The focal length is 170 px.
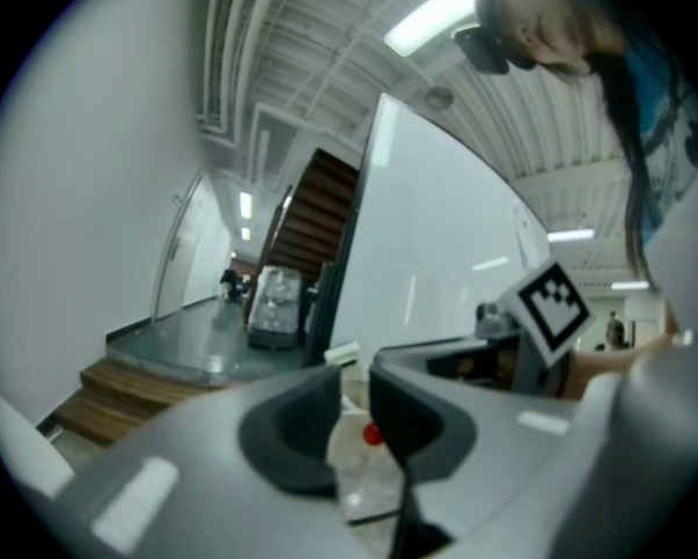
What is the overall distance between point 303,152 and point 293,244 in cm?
137.3

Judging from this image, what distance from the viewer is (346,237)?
1.013 feet

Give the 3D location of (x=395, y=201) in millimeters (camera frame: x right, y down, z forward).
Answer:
(98, -165, 345)

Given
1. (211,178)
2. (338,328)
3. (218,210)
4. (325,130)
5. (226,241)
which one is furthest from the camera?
(226,241)

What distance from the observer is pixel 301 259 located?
2852 millimetres

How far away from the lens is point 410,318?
0.331 metres

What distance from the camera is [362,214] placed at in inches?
12.65

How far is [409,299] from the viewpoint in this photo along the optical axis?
0.334 meters

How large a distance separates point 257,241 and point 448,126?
3.853 metres

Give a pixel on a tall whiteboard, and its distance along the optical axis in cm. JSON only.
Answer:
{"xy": [446, 251], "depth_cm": 37.2}

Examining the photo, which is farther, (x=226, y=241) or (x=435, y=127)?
(x=226, y=241)

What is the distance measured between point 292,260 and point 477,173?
274.0 cm

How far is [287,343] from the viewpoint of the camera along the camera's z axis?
214.7 cm

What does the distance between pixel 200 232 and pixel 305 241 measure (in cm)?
172.5

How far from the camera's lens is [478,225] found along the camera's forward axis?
421 mm

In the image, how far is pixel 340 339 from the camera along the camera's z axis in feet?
0.953

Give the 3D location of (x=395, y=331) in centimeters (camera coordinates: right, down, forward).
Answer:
(8.8, 10.0, 32.0)

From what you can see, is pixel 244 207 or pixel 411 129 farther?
pixel 244 207
